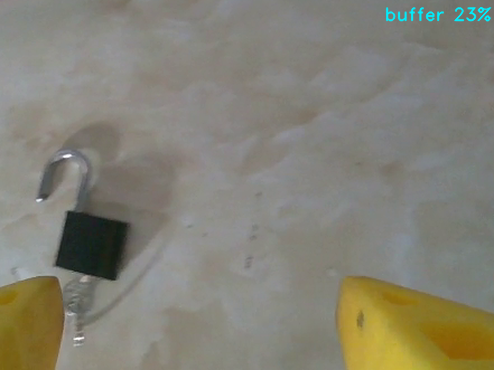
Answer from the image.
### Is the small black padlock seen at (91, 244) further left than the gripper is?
yep

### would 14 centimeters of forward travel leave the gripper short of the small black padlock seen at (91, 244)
nope

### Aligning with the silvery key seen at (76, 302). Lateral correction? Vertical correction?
6.0 centimeters left / 9.9 centimeters down

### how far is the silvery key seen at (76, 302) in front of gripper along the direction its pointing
9.2 centimeters

